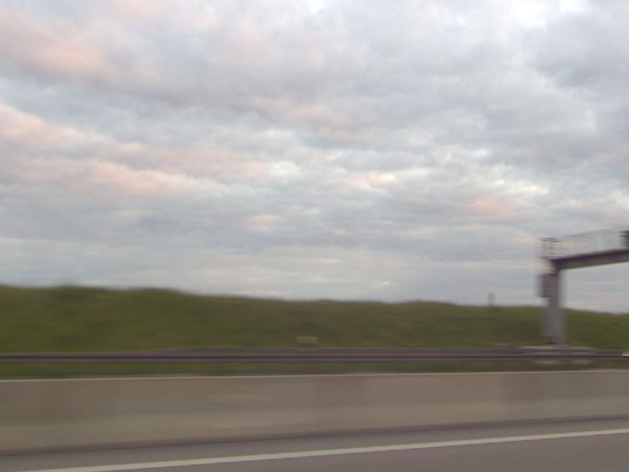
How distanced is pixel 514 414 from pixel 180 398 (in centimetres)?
545

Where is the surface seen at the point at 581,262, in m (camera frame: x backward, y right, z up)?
(-39.79, 14.14, -1.35)

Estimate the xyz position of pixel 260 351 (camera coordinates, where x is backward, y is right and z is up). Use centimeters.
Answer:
(-3343, -233, -486)

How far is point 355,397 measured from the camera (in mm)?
10852

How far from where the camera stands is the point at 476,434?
1077 centimetres

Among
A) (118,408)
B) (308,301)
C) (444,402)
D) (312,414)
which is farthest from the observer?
(308,301)

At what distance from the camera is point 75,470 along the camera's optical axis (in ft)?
25.7

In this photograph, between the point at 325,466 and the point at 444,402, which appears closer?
the point at 325,466

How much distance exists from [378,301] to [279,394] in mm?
31649

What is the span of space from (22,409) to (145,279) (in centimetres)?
2986

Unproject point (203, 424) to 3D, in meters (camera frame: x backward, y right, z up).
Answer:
(-9.75, -1.41, -2.31)

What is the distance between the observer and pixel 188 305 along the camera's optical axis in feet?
116

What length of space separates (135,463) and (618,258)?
34.1m

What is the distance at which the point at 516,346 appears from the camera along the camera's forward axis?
133ft

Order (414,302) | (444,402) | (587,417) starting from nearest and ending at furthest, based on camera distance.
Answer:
(444,402) → (587,417) → (414,302)

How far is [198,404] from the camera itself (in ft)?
32.3

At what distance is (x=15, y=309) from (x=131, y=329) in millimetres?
4513

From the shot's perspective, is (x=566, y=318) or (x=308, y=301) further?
(x=566, y=318)

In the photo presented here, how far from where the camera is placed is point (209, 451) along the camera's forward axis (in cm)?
903

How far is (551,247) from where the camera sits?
40909 mm

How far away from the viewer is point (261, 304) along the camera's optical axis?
37228 millimetres

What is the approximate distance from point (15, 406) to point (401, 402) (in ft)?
17.2

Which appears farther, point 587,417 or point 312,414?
point 587,417
